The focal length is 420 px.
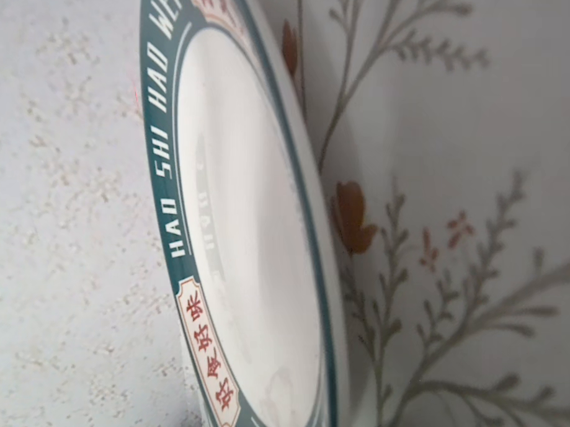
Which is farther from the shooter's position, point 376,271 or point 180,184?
point 180,184

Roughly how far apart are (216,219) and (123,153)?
0.17 meters

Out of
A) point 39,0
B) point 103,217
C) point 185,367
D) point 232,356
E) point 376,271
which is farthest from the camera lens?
point 185,367

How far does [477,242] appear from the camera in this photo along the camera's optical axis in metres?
0.06

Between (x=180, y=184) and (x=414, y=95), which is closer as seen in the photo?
(x=414, y=95)

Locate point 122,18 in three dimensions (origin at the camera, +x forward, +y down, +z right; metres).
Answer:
(0.299, -0.127, -0.114)

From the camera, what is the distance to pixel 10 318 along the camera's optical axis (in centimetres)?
32.1

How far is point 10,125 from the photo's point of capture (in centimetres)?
28.7

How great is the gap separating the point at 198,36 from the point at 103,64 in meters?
0.20

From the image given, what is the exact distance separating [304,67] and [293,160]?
3.8 centimetres

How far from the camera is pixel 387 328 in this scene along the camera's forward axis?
0.09 meters

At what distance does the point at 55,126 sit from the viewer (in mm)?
299

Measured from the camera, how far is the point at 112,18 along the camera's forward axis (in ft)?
0.97

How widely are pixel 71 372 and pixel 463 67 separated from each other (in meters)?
0.39

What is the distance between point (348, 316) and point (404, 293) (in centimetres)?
2.4

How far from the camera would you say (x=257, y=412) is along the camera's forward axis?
0.16 meters

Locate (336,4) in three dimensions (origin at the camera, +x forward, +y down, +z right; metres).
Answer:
(0.084, -0.038, 0.010)

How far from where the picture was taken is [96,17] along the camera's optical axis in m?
0.29

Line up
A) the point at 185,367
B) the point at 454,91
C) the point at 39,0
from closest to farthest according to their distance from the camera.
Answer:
the point at 454,91 < the point at 39,0 < the point at 185,367

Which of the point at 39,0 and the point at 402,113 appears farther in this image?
the point at 39,0

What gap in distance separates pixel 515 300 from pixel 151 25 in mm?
155

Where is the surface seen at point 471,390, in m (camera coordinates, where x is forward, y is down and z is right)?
(0.068, 0.028, 0.031)

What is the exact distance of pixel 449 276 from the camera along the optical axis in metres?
0.07
